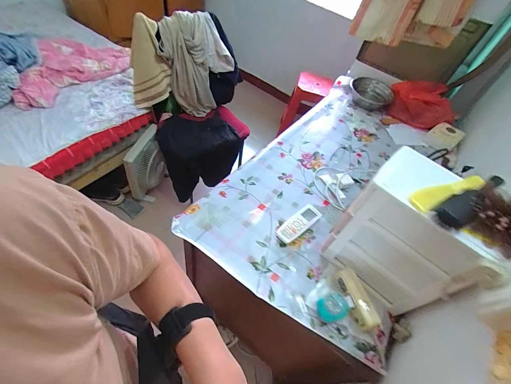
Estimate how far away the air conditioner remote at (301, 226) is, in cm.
75.1
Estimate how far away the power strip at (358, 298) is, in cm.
61.9
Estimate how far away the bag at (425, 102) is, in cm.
119.9
